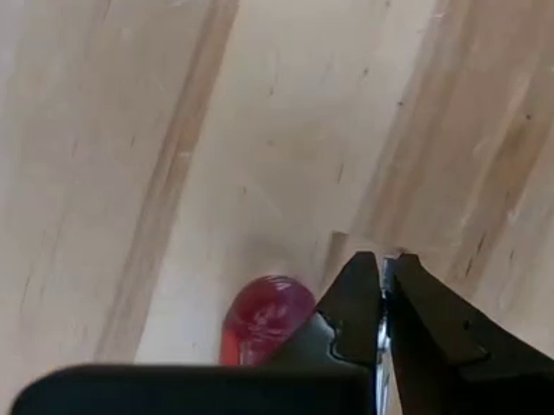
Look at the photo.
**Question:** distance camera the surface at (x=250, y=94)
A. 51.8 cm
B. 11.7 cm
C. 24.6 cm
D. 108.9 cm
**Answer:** B. 11.7 cm

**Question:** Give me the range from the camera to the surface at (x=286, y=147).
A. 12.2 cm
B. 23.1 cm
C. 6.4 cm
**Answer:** A. 12.2 cm

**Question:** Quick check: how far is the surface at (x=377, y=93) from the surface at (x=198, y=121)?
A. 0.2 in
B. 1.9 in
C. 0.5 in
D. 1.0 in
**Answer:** B. 1.9 in

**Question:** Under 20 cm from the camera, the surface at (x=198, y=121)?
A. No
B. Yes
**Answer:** B. Yes

